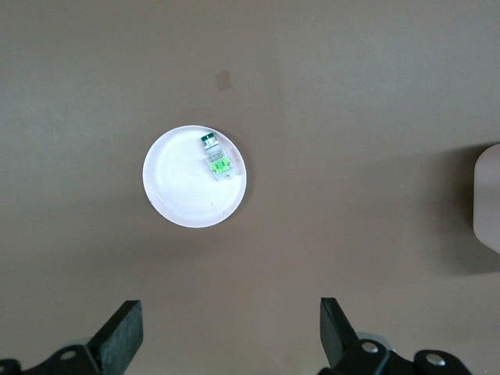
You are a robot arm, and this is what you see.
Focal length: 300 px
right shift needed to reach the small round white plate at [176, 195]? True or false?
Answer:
False
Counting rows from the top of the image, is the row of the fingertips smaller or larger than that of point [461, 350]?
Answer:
Smaller
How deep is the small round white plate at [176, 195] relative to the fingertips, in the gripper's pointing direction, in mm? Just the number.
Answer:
399
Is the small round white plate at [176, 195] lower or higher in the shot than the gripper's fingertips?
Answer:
Higher
